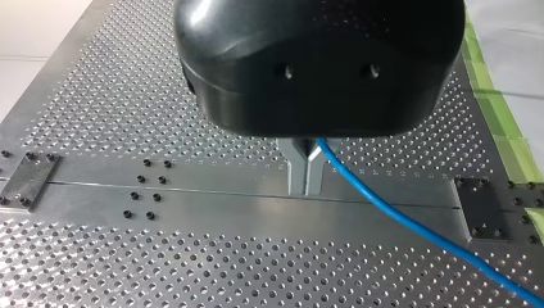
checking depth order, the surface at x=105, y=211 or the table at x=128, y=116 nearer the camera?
the surface at x=105, y=211
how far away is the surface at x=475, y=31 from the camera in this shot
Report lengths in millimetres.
836 mm
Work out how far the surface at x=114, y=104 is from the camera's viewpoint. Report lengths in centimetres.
66.0 cm
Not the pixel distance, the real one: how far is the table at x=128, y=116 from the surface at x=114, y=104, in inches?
1.6 in
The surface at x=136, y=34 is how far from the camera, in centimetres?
79.9 cm
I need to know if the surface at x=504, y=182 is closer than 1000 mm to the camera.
yep
